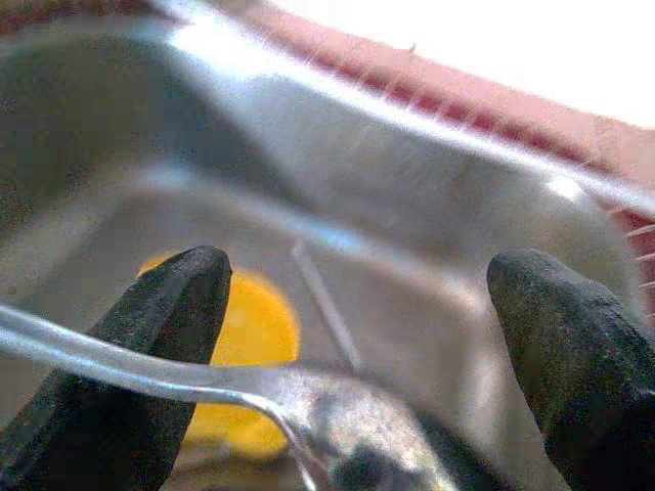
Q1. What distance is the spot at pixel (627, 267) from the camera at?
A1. Depth: 8.1 inches.

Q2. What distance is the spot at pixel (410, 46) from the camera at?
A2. Depth: 12.3 inches.

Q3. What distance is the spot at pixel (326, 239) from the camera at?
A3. Depth: 13.6 inches.

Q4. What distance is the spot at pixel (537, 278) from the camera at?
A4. Depth: 3.2 inches.

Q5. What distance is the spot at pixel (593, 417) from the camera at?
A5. Depth: 2.5 inches.

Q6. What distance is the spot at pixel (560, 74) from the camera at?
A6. Depth: 11.6 inches.

